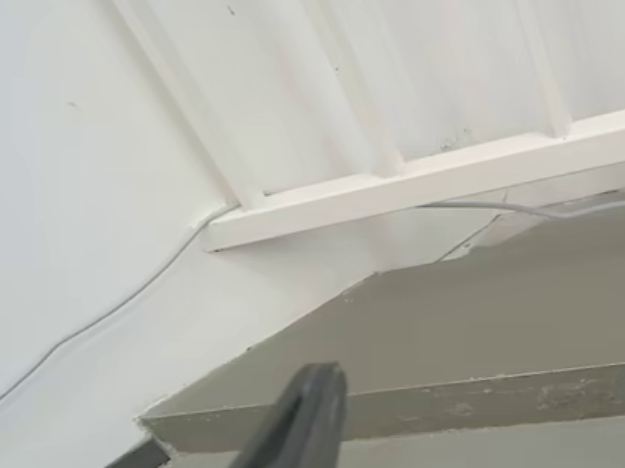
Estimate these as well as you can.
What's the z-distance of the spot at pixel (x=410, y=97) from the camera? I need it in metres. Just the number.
0.848
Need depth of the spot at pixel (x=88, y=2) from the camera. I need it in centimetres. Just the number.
85.9
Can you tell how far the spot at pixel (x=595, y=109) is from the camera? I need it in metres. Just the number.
0.762
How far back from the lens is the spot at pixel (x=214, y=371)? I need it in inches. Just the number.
40.5
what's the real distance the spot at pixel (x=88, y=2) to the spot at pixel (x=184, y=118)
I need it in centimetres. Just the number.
14.7
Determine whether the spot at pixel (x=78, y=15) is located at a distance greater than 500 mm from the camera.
Yes
